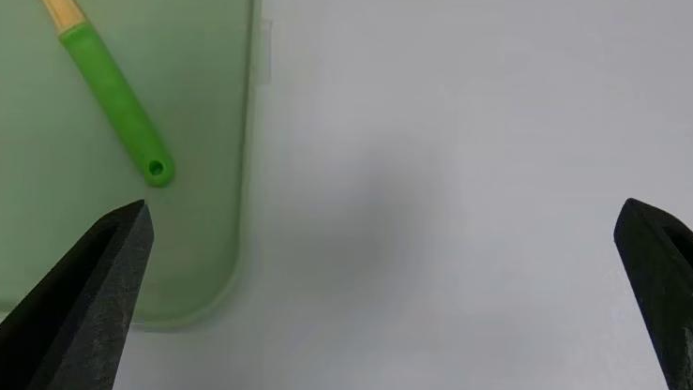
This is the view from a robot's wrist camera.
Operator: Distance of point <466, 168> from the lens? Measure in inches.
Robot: Around 10.7 inches
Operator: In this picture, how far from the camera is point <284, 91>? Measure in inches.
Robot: Around 11.0 inches
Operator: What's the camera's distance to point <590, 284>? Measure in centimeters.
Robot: Around 25.9 centimeters
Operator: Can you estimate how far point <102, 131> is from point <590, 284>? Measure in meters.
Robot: Around 0.225 meters
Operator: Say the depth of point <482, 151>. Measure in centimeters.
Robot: Around 27.2 centimeters
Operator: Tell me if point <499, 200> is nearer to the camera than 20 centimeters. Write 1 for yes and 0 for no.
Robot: 0
